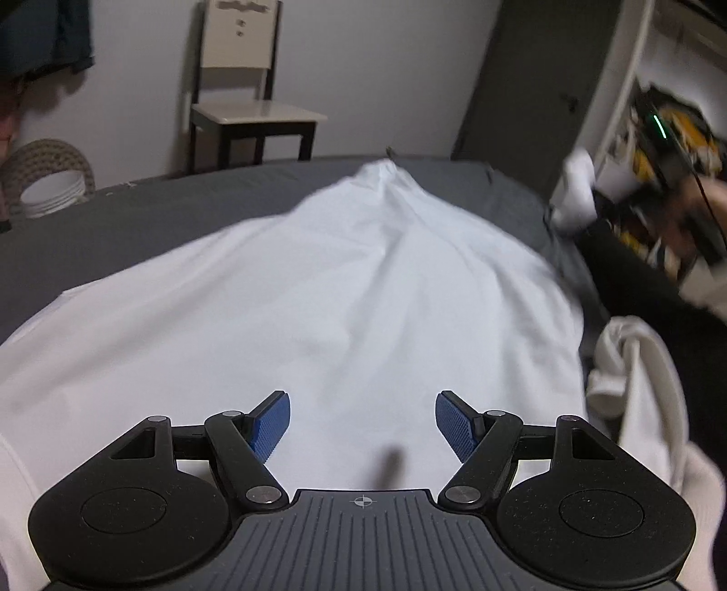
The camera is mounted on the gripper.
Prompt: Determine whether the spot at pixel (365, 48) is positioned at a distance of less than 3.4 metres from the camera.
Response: Yep.

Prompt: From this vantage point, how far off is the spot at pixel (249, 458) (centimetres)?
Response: 7.7 centimetres.

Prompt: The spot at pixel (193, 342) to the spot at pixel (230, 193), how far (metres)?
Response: Roughly 0.199 metres in a straight line.

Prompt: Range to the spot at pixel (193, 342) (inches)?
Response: Looks like 7.1 inches.

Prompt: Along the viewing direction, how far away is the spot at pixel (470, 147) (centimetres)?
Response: Looks like 243.1 centimetres.

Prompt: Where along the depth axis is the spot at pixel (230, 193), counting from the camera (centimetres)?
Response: Around 31.4 centimetres.

